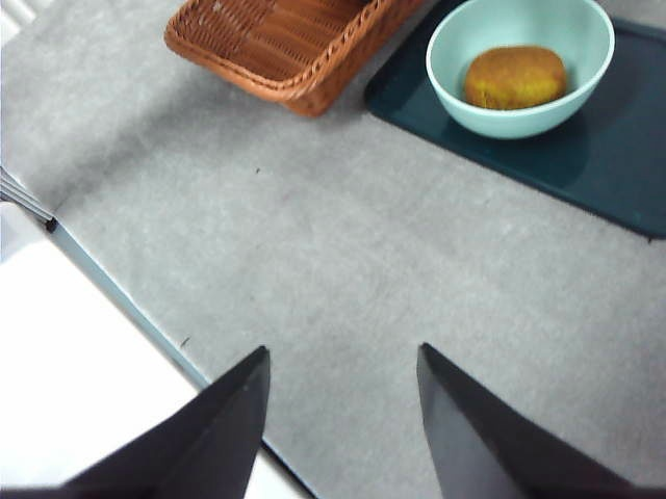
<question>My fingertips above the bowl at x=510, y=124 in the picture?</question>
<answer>No</answer>
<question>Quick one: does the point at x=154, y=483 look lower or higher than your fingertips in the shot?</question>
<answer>Lower</answer>
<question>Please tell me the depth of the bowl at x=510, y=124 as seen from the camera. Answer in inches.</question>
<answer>Approx. 12.3 inches</answer>
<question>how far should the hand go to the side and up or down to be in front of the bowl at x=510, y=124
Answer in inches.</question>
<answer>4.4 inches to the right and 1.4 inches up</answer>
